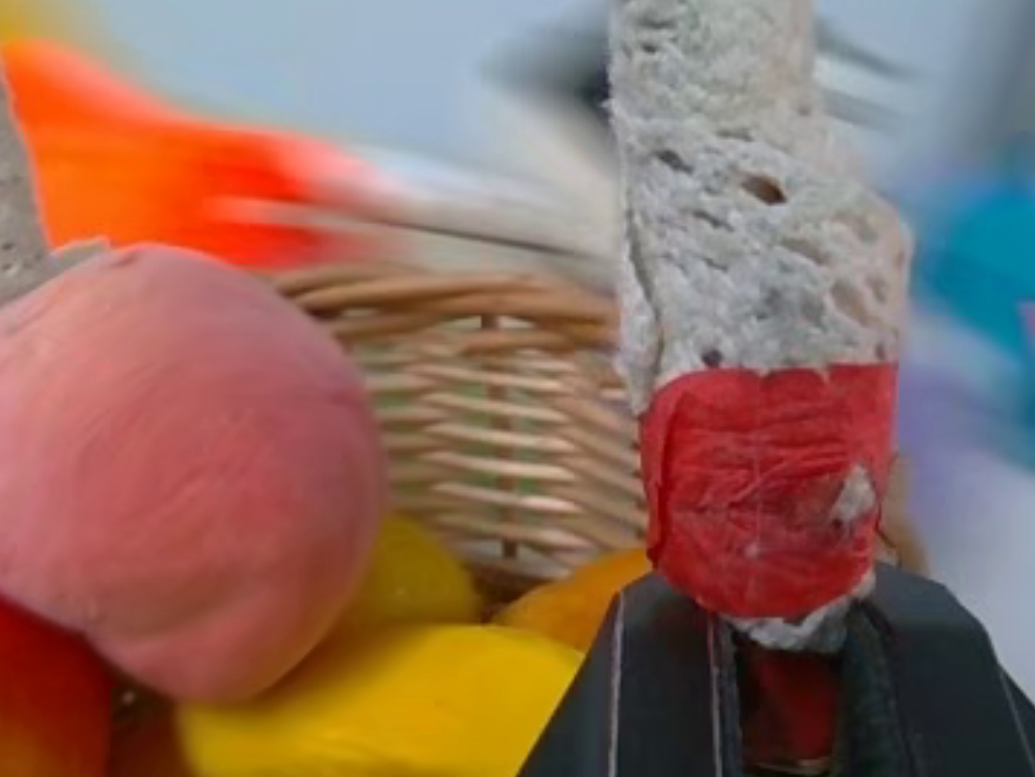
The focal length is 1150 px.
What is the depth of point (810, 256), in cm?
7.2
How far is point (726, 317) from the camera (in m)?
0.072
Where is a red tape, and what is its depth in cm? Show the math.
Position in the image: (755, 482)
Endpoints: (768, 375), (768, 618)
Span in the image = 618 - 375 = 243 px
Actual span ≈ 1.6 cm
Distance from the camera = focal length × actual span / span in the image = 1150 × 1.6 / 243 = 7.6 cm
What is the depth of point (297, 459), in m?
0.166
